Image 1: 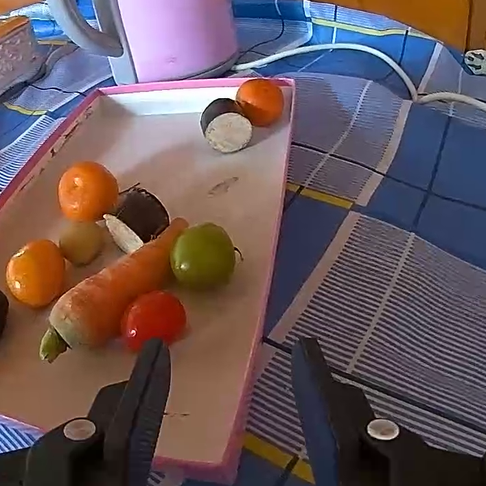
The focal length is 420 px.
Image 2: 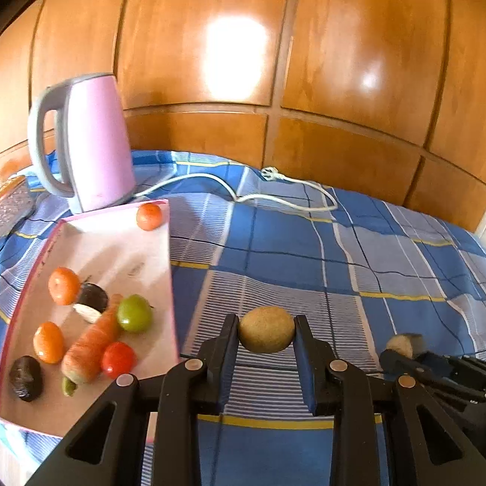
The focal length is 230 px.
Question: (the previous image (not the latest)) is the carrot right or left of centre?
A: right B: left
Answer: B

